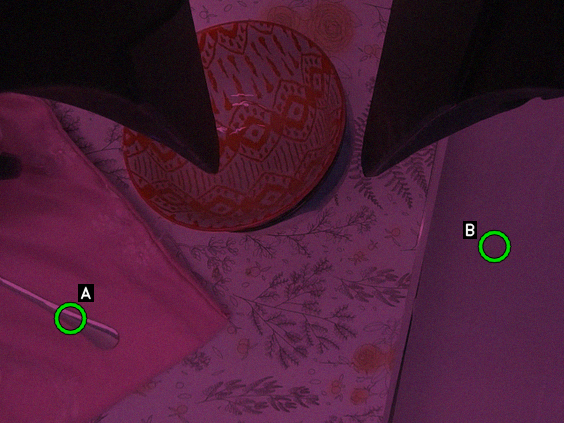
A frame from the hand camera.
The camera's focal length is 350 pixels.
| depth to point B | 28.4 cm |
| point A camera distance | 26.7 cm |
